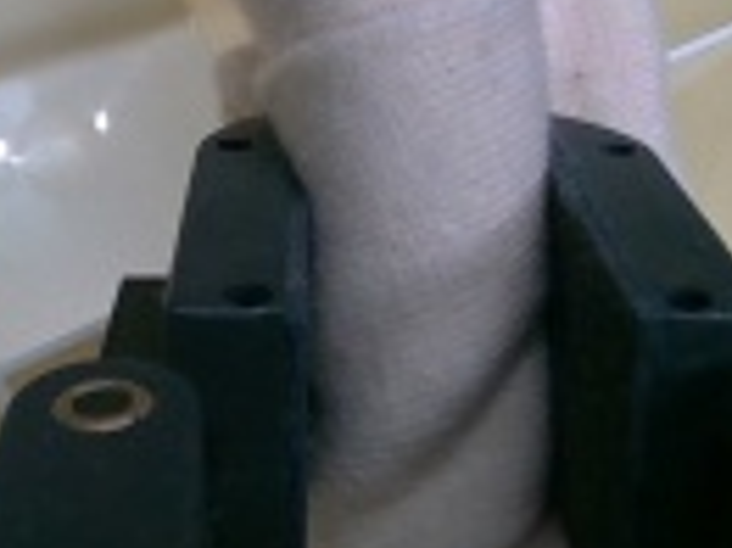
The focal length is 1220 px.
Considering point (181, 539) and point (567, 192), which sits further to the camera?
point (567, 192)

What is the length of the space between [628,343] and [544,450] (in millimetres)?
19

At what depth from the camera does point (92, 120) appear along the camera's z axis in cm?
17.0

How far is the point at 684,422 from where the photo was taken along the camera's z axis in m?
0.075

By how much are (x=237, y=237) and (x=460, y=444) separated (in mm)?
23

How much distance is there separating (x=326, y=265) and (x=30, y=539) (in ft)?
0.119

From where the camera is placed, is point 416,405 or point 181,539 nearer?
point 181,539

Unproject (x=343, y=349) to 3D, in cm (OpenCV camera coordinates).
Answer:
(-0.2, 0.5, 9.0)

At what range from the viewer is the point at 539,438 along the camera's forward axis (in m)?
0.092

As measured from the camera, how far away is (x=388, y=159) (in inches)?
3.34

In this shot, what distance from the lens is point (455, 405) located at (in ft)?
0.297

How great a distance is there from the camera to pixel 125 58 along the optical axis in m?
0.174

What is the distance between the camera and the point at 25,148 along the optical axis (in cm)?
16.5

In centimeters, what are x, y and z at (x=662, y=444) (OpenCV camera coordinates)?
(1.8, 1.0, 7.6)

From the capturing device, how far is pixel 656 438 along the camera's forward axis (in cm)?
7.6

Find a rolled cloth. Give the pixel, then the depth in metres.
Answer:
(455, 86), 0.085 metres

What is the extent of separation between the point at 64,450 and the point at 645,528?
1.43 inches
